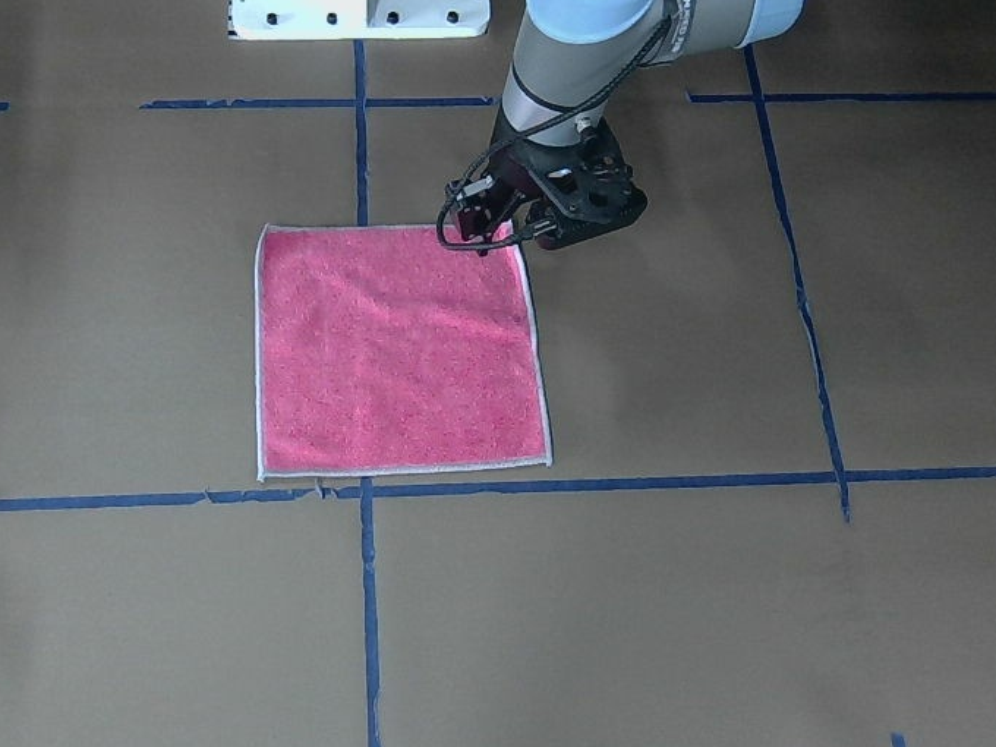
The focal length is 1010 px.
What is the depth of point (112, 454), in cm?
84.3
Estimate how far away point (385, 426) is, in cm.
85.3
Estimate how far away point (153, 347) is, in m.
0.884
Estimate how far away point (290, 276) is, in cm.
91.3
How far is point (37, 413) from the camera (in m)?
0.849
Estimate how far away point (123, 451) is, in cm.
84.3
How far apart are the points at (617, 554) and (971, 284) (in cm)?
43.7
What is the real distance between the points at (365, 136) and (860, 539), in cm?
57.3
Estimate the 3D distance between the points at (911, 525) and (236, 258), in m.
0.626
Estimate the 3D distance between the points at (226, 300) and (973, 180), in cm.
73.4
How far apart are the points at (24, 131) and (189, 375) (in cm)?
30.8
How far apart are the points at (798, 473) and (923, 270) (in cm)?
25.1
